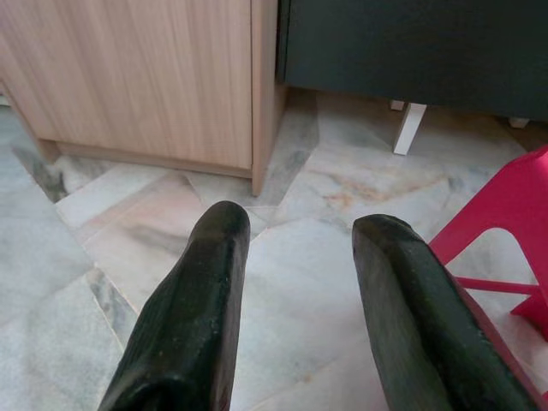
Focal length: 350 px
What's the depth to pixel (x=127, y=134)? Round it. Use a full sentence.
Measured from the camera, pixel (x=127, y=134) is 31 inches away.

What's the depth to pixel (x=91, y=38)? Round it. Use a full sentence.
Measured from the camera, pixel (x=91, y=38) is 25 inches away.

What's the depth to pixel (x=455, y=181)? Round it. Use a full sentence.
Measured from the camera, pixel (x=455, y=181) is 37 inches away.

What's the depth to pixel (x=79, y=269)? Round it. Use a full sentence.
Measured from the camera, pixel (x=79, y=269) is 28 inches away.

What's the depth to pixel (x=515, y=272)? Round it. Use a full sentence.
Measured from the camera, pixel (x=515, y=272) is 31 inches away.

What's the depth to pixel (x=92, y=80)? Round it. Use a full sentence.
Measured from the camera, pixel (x=92, y=80) is 27 inches away.

Checking: how far is pixel (x=312, y=75) from my camera right now? Round it. Use a full sentence.
The camera sees pixel (x=312, y=75) at a depth of 31 inches.

Please determine how far apart pixel (x=91, y=38) and pixel (x=79, y=269) are. Round it. Use a full sentence.
Measured point to point, pixel (x=91, y=38) and pixel (x=79, y=269) are 17 inches apart.

